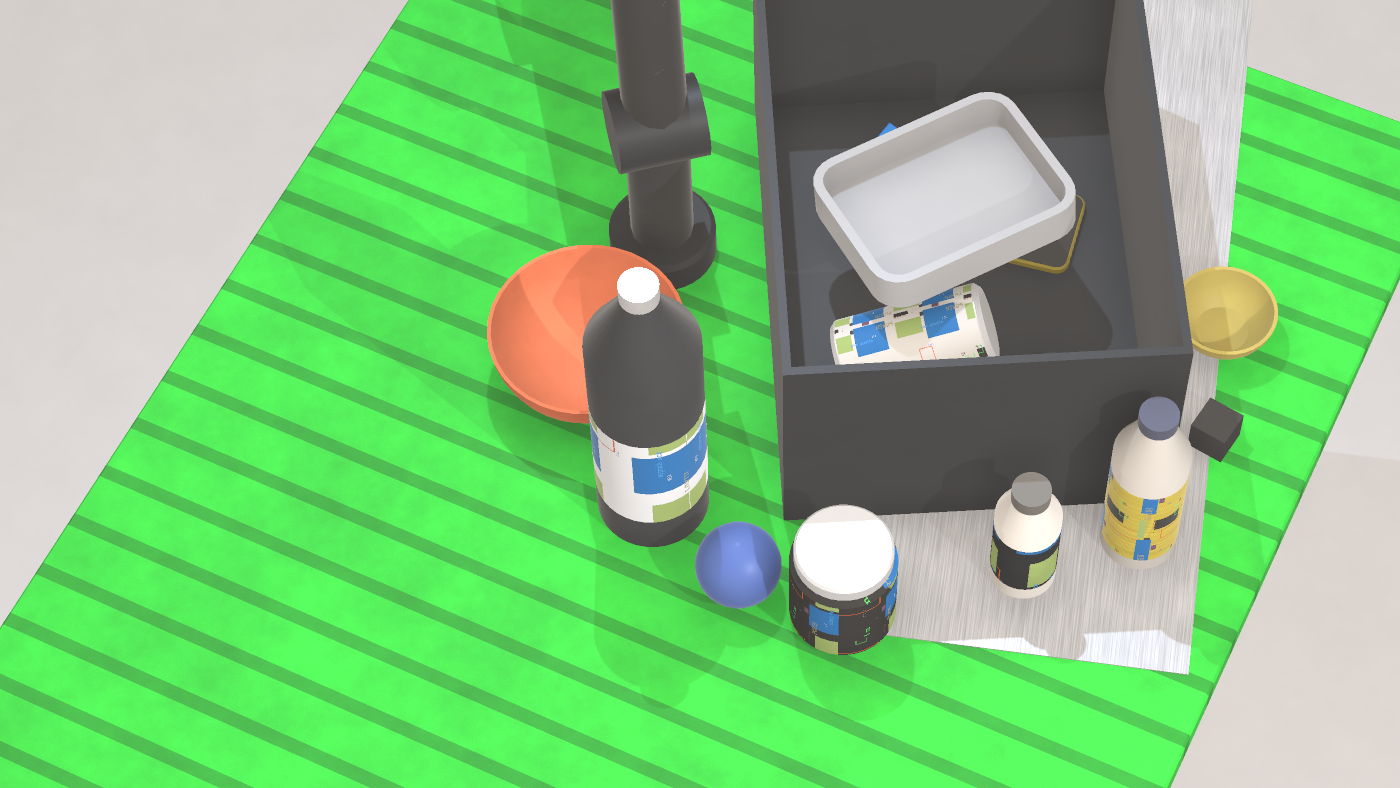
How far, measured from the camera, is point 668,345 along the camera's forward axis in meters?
2.511

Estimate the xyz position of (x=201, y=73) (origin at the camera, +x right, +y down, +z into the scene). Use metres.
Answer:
(-0.545, -0.350, 3.816)

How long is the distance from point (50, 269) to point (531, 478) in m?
1.101

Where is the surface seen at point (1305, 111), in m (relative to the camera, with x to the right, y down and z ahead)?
(0.507, -0.236, 2.922)

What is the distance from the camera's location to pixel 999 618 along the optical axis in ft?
8.807

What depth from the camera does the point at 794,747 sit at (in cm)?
263.4

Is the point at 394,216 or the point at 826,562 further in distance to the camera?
the point at 394,216

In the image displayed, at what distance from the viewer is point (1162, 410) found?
2.559m

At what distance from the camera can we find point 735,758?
8.629 ft

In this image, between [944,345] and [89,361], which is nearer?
[944,345]

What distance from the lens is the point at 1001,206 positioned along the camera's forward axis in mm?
2750

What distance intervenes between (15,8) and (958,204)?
4.912 ft

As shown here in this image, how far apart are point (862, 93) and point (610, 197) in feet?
0.753

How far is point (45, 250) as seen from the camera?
3702 millimetres

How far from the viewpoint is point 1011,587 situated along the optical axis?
268.1cm

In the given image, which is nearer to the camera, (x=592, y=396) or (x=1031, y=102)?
(x=592, y=396)

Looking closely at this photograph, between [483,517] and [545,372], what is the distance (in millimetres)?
137
